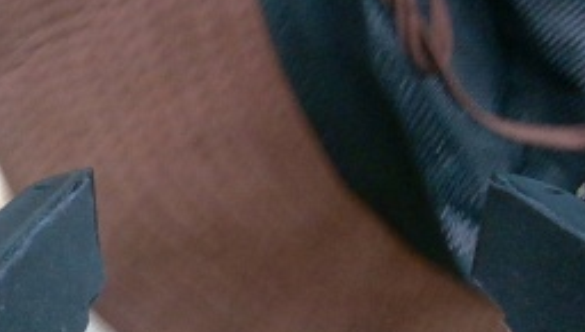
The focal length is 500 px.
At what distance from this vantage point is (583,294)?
7.6 cm

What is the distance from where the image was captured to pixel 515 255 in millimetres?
92

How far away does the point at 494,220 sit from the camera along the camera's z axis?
9.8cm

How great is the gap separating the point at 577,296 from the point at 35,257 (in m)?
0.081

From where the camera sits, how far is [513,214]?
0.303ft

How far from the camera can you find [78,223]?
86 millimetres

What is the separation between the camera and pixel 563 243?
3.16 inches

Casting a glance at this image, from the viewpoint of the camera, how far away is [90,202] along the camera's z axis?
91 mm

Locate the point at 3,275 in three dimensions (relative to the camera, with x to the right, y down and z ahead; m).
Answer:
(-0.038, 0.015, 0.062)

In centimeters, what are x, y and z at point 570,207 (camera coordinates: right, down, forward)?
(4.6, 0.7, 8.7)

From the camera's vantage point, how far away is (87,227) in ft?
0.295

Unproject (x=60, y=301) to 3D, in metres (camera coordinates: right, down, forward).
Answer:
(-0.039, 0.023, 0.079)

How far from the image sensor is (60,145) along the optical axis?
0.157 m
